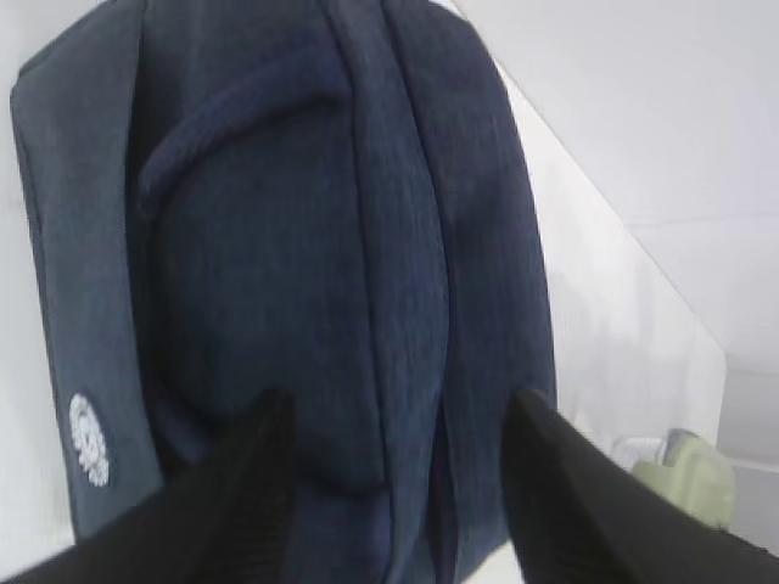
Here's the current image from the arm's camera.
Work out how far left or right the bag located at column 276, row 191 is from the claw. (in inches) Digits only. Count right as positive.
-1.2
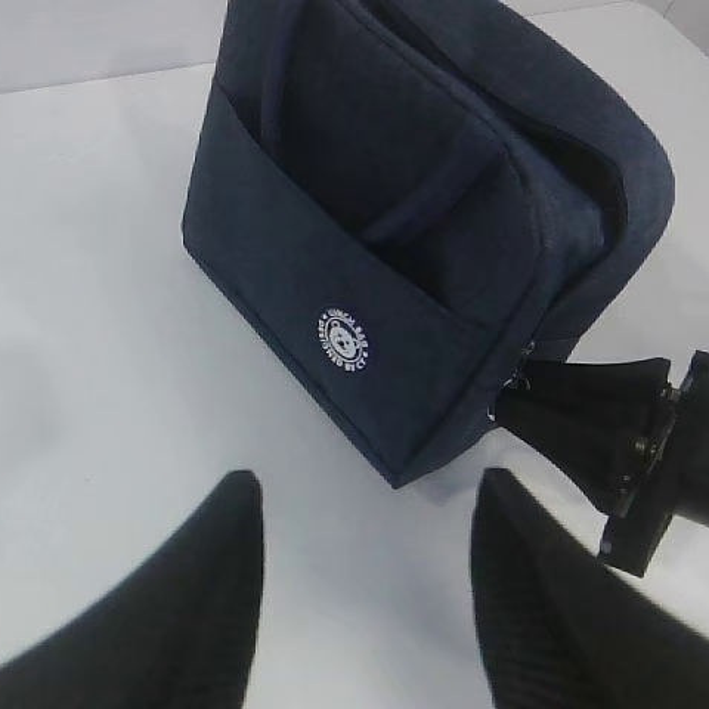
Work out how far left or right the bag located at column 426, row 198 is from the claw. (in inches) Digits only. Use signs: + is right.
+1.0
